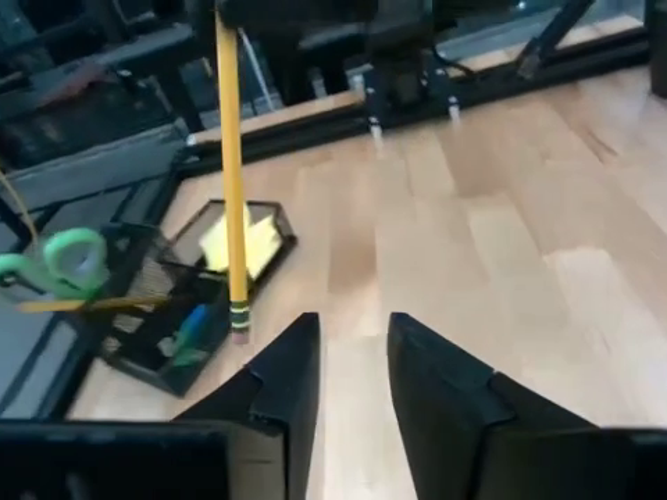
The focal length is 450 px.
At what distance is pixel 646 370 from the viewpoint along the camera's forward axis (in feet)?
0.958

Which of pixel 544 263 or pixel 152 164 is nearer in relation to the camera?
pixel 544 263

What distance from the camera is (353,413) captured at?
0.322 meters

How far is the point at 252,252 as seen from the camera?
444 mm

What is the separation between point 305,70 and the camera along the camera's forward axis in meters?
0.924

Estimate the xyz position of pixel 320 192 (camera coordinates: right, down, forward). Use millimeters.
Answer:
(-17, -71, 560)

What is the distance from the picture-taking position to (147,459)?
0.113 ft

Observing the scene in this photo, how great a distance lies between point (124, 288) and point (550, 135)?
477 mm

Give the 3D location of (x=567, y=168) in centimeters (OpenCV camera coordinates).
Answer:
(23.7, -8.2, 46.5)

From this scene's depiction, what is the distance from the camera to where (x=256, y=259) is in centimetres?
44.6

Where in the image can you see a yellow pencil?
(228,165)

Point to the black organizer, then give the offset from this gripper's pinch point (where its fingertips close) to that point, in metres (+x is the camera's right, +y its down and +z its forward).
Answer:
(150, 353), offset (-0.169, 0.073, 0.285)

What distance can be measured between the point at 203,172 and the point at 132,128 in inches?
122.83

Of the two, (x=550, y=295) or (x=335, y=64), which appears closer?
(x=550, y=295)

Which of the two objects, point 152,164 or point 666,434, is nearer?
point 666,434

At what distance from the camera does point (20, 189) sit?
10.753 feet

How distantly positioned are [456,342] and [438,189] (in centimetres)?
20.6

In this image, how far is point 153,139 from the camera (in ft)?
10.893

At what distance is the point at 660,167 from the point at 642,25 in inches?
12.66
